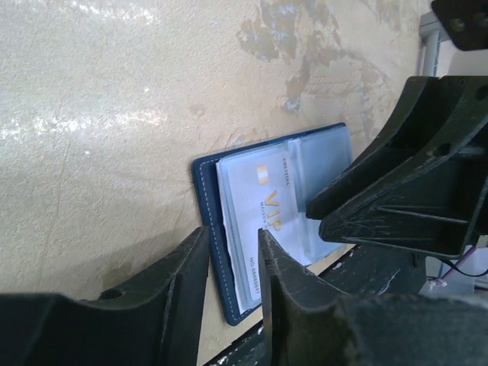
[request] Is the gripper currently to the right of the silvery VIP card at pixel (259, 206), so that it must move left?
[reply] No.
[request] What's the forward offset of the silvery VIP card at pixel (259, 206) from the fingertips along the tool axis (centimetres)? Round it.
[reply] 3
